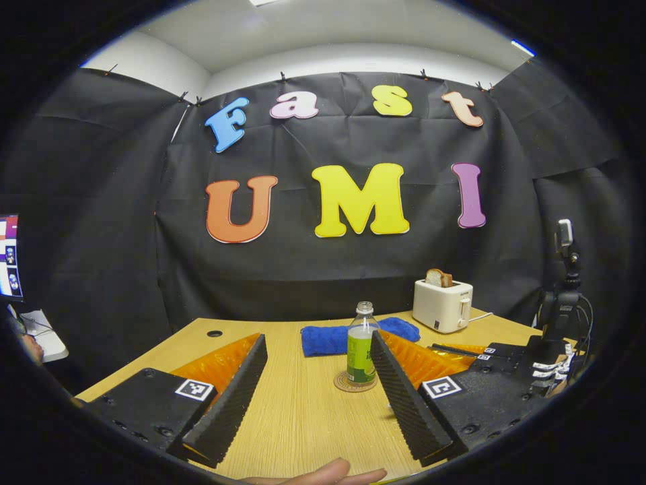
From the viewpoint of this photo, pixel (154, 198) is 65.2 cm away.
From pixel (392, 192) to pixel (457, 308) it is 46.8 cm.
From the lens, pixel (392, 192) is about 69.0 cm away.
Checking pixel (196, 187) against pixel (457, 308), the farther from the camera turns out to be pixel (196, 187).
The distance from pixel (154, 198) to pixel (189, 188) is 16.4 cm.
